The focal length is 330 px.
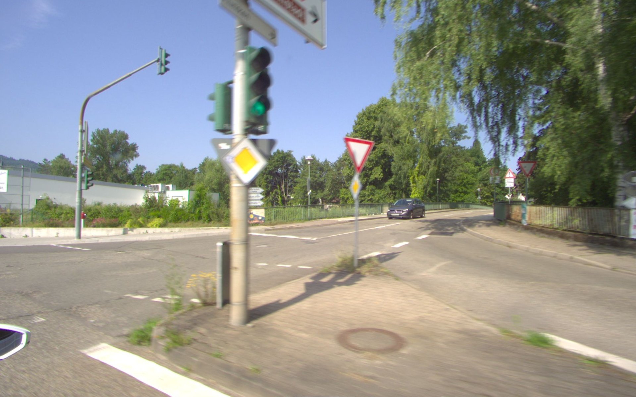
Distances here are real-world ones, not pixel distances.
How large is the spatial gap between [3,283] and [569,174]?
1693 centimetres

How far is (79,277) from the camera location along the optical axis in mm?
7319

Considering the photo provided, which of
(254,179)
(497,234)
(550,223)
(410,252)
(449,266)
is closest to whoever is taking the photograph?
(254,179)

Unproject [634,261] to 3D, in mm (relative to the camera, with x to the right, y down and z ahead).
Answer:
(7670, 1339, 7881)

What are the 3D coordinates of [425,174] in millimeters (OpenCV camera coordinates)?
(14357, -3829, 43431)

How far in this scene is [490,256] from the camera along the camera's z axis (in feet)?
30.0

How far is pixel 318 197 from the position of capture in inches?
2319

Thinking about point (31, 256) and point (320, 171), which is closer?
point (31, 256)

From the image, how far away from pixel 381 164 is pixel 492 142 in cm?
3076

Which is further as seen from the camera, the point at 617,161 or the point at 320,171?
the point at 320,171

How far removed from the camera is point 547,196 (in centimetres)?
2292

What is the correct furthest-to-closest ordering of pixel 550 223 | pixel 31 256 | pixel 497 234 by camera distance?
pixel 497 234 → pixel 550 223 → pixel 31 256

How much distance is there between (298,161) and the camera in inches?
2610

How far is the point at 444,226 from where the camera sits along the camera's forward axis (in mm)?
18340

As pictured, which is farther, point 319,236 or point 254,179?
point 319,236

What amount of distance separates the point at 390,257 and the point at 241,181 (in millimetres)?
6054

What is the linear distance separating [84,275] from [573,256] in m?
12.0

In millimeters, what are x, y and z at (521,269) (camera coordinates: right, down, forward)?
(4569, 1403, 7318)

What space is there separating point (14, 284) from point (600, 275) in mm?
12141

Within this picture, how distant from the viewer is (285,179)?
2809 inches

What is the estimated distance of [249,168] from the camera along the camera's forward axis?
3879mm

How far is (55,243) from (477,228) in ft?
61.9

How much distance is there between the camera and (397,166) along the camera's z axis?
42.2 meters
